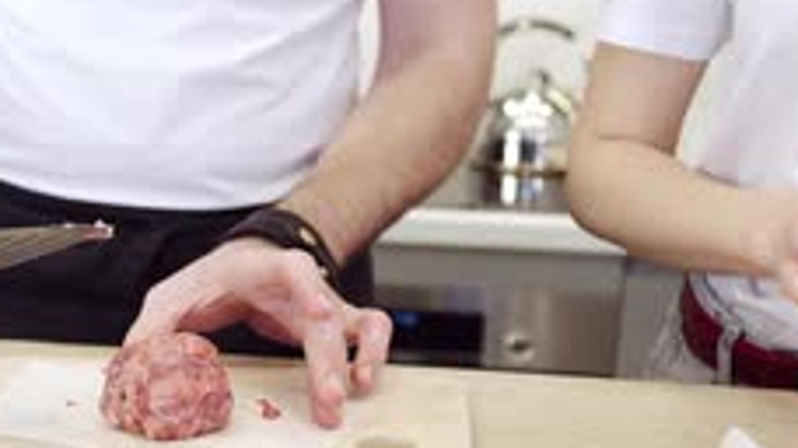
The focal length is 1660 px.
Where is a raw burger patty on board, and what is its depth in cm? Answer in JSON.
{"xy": [166, 386], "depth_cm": 84.6}
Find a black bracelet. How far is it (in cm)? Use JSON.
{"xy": [288, 236], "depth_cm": 97.6}
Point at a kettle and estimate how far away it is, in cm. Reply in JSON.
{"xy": [526, 131], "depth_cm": 196.6}
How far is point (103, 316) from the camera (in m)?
1.15
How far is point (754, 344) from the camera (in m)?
1.04
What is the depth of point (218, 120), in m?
1.11
